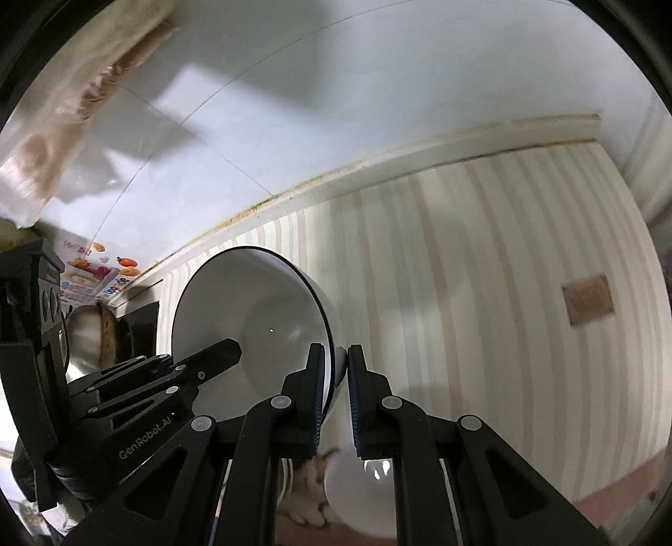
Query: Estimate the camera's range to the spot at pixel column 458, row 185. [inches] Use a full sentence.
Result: The range from the camera to the spot at pixel column 458, row 185 is 11.4 inches.
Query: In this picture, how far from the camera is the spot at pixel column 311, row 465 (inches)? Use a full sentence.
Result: The distance from the camera to the spot at pixel column 311, row 465 comes out to 10.8 inches.
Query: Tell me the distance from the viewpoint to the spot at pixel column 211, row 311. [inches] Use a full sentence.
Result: By my estimate, the spot at pixel column 211, row 311 is 6.2 inches from the camera.
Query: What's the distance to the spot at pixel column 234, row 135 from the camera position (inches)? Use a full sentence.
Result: The distance between the lens and the spot at pixel column 234, row 135 is 10.6 inches.
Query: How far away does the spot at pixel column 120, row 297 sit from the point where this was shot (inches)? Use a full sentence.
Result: The camera is separated from the spot at pixel column 120, row 297 by 26.9 inches.
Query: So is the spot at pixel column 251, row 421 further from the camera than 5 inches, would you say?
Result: No
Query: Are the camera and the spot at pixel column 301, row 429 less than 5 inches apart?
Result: Yes
